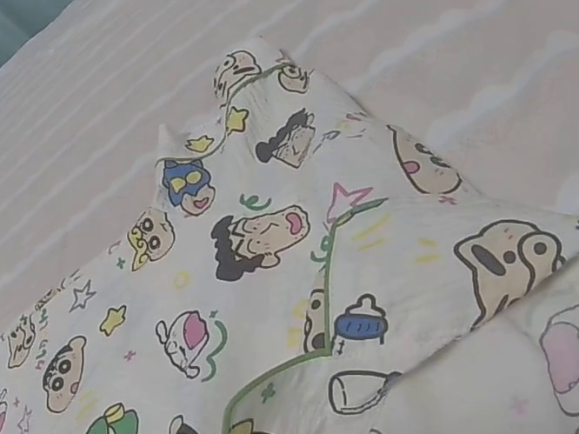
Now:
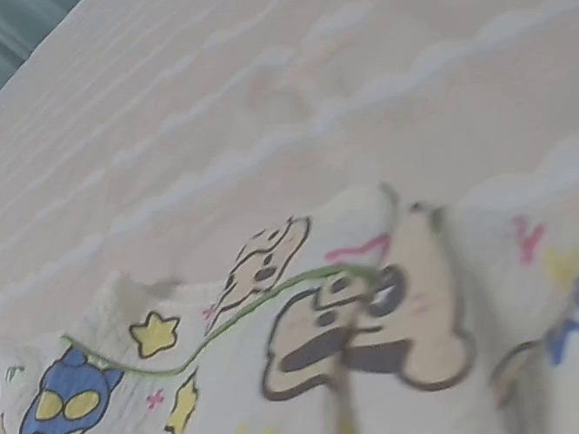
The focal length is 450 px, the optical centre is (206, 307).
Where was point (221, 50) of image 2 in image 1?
[211, 131]
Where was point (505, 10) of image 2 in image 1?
[486, 83]
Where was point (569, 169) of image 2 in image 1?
out of view
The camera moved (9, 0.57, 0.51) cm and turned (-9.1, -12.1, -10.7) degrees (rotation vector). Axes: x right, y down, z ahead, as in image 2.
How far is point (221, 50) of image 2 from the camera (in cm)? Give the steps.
In image 1: (211, 131)
Lens distortion: too large to triangulate
Depth by eye ~ 29.3 cm
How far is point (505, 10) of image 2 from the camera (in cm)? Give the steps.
In image 1: (486, 83)
Lens distortion: too large to triangulate
Depth by eye ~ 14.2 cm
